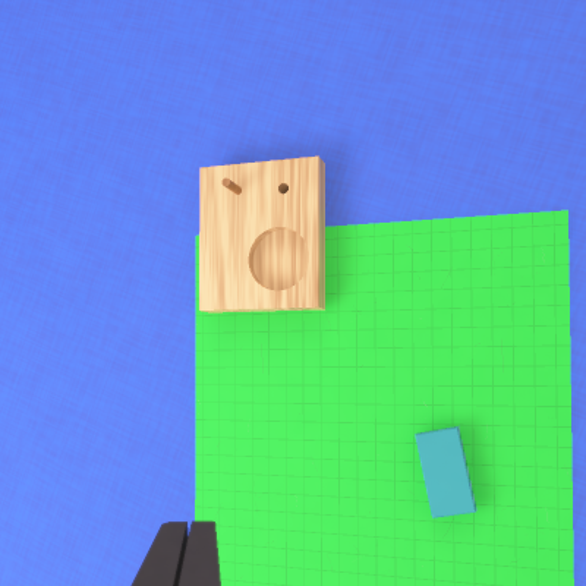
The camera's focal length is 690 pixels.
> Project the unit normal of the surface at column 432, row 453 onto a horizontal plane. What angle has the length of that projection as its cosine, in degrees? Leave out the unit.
90
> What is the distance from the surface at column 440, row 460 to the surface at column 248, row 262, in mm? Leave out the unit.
183
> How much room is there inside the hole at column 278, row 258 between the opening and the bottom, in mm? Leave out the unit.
9
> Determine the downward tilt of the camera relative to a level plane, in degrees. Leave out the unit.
72
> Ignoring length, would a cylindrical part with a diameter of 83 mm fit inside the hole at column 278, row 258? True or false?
False
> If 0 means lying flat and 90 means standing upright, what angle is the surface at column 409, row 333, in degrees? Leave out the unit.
0
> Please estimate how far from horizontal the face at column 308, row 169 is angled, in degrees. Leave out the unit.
0
